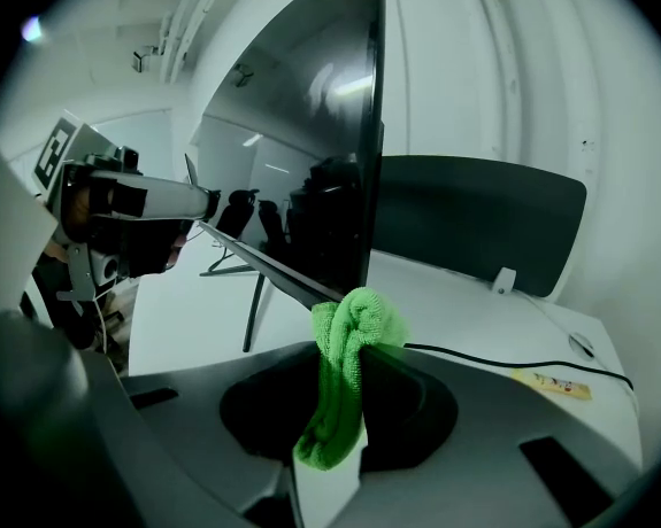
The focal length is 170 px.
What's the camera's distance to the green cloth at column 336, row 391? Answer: 91 mm.
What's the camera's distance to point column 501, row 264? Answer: 264 mm.
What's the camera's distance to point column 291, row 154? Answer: 128 mm.
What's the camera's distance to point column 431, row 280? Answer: 346 mm.
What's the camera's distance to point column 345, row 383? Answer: 91 mm.
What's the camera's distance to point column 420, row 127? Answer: 367 mm.
